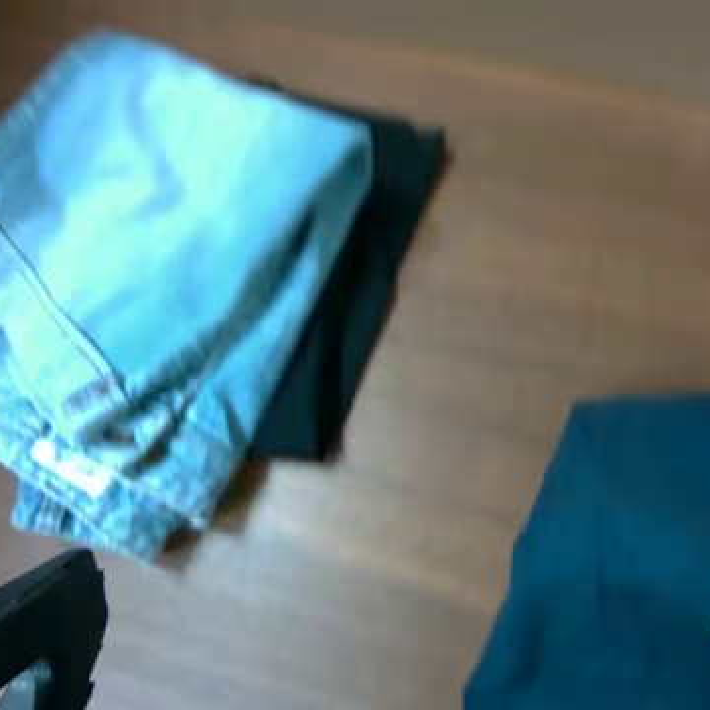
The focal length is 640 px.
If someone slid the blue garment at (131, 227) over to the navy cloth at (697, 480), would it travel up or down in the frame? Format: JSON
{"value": "down"}
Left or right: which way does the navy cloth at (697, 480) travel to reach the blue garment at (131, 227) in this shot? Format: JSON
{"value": "left"}
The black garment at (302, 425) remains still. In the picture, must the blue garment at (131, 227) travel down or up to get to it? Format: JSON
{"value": "down"}
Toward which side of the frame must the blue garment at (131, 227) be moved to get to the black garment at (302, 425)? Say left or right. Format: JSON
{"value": "right"}
